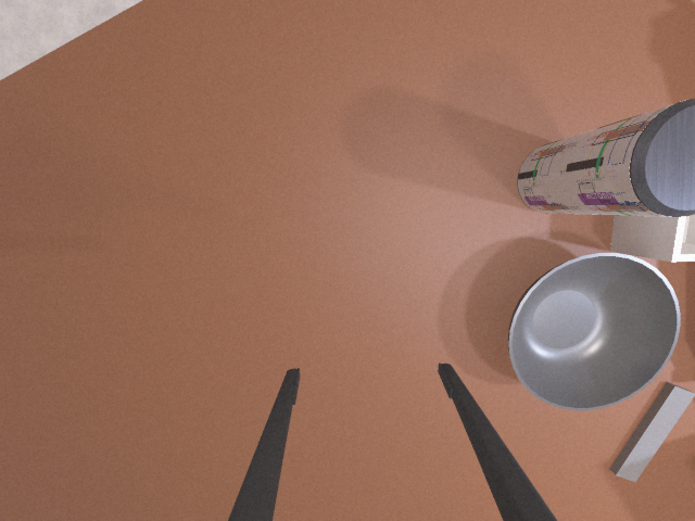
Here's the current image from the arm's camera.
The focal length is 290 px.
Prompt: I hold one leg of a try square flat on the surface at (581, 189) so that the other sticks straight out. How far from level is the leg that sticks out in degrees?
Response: 0

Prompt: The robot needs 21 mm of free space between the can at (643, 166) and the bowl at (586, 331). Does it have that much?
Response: yes

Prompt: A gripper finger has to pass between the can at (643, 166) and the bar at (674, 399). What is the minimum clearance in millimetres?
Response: 240

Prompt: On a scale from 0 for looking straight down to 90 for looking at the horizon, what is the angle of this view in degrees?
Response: 11

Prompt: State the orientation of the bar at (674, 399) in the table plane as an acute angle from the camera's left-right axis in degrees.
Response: 69

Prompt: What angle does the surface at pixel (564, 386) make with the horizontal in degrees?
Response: 51

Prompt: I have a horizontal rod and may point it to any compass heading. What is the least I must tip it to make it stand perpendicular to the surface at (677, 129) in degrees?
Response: 90

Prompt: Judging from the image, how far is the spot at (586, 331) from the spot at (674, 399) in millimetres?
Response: 132

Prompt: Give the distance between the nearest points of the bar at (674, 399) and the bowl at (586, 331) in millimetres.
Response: 78

